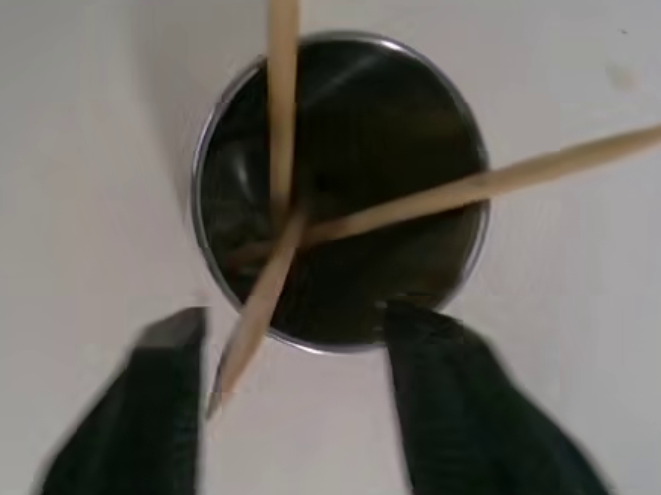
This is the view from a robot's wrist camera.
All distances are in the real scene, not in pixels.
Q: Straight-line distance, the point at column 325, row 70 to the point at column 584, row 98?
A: 143 mm.
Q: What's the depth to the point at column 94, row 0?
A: 189 mm.
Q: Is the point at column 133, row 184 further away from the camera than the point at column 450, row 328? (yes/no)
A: Yes.
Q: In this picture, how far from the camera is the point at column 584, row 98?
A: 242 mm.
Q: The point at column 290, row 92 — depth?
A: 129 mm.
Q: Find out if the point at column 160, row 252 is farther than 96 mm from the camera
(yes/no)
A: Yes.
